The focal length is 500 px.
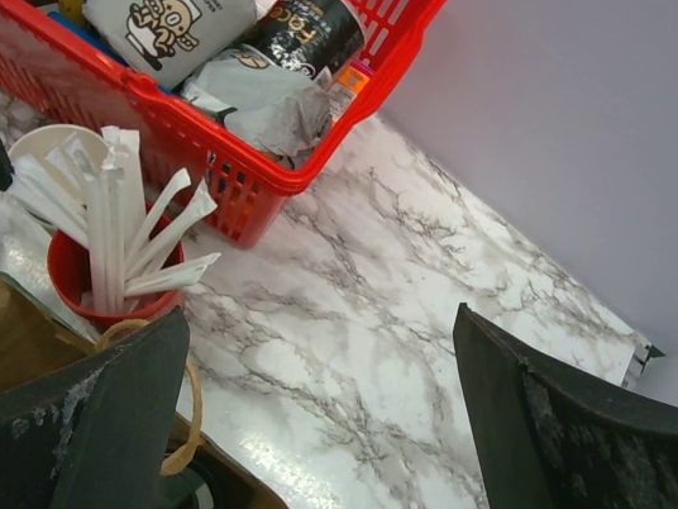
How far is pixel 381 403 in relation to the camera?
22.78 inches

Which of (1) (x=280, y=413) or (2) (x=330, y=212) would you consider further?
(2) (x=330, y=212)

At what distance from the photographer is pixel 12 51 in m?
0.46

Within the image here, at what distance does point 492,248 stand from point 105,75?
1.749 feet

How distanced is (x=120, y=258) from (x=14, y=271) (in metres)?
0.18

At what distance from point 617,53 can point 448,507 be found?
1.679 feet

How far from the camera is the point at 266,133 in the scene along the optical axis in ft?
1.43

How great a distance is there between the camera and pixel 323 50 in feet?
1.68

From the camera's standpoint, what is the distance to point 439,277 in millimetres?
665

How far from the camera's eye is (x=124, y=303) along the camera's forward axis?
1.520 ft

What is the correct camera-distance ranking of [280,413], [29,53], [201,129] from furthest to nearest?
[280,413]
[29,53]
[201,129]

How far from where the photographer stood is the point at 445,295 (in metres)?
0.66

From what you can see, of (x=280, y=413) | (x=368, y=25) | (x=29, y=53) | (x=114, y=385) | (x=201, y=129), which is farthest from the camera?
(x=368, y=25)

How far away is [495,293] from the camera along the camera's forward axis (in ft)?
2.23

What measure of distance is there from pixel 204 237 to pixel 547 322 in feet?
1.55

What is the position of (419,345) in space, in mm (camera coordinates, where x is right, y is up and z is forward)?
(100, -113, 620)

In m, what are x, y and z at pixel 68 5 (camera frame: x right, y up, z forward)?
(-0.245, 0.226, 0.448)

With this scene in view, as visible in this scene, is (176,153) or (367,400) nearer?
(176,153)

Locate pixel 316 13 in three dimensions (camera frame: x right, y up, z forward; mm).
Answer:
(-23, 245, 505)

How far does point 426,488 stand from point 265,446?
7.51 inches

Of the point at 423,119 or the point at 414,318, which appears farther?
the point at 423,119

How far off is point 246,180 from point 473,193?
41.7 cm

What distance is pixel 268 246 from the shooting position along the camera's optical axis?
612 millimetres
